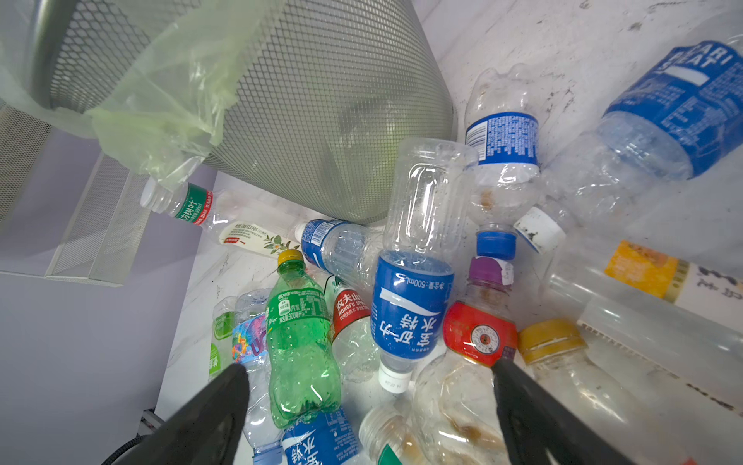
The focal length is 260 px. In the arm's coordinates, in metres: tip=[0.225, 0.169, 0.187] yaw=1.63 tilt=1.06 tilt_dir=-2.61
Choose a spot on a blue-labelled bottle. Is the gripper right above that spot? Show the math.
Blue-labelled bottle: pixel (434, 168)
Spot straight below the gripper: (477, 362)
Error right in the image ≈ 0.005 m, after correcting for the viewing angle (in raw pixels, the point is left of the landing spot)
Error up in the image ≈ 0.127 m
Image right, in the arm's axes = (cos(yaw), sin(yaw)) = (cos(1.63), sin(1.63)) = (-0.059, 0.998)
Image up, in the arm's axes = (-sin(yaw), cos(yaw)) = (-0.998, -0.059)
Move = error right × image right + error up × image up = 0.005 × (-0.059, 0.998) + 0.127 × (-0.998, -0.059) = (-0.127, -0.003) m
Goal = tip + move = (0.225, 0.169) + (-0.127, -0.003) = (0.098, 0.166) m
Length of the move = √((-0.127)² + (-0.003)²) = 0.127 m
Lined up (within 0.02 m)? 0.127 ≥ 0.02, so no
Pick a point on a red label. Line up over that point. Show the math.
Red label: pixel (481, 336)
Spot straight below the gripper: (477, 362)
Error right in the image ≈ 0.006 m
Error up in the image ≈ 0.015 m
Image right, in the arm's axes = (cos(yaw), sin(yaw)) = (cos(1.63), sin(1.63)) = (-0.059, 0.998)
Image up, in the arm's axes = (-sin(yaw), cos(yaw)) = (-0.998, -0.059)
Move = error right × image right + error up × image up = 0.006 × (-0.059, 0.998) + 0.015 × (-0.998, -0.059) = (-0.015, 0.005) m
Goal = tip + move = (0.225, 0.169) + (-0.015, 0.005) = (0.210, 0.174) m
Length of the move = √((-0.015)² + 0.005²) = 0.016 m
Lined up to begin with (within 0.02 m)? 0.016 < 0.02, so yes
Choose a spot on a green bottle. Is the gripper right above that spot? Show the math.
Green bottle: pixel (305, 373)
Spot straight below the gripper: (477, 362)
Error right in the image ≈ -0.138 m
Error up in the image ≈ -0.010 m
Image right, in the arm's axes = (cos(yaw), sin(yaw)) = (cos(1.63), sin(1.63)) = (-0.059, 0.998)
Image up, in the arm's axes = (-sin(yaw), cos(yaw)) = (-0.998, -0.059)
Move = error right × image right + error up × image up = -0.138 × (-0.059, 0.998) + (-0.010) × (-0.998, -0.059) = (0.018, -0.137) m
Goal = tip + move = (0.225, 0.169) + (0.018, -0.137) = (0.243, 0.032) m
Length of the move = √(0.018² + (-0.137)²) = 0.138 m
Lined up (within 0.02 m)? 0.138 ≥ 0.02, so no
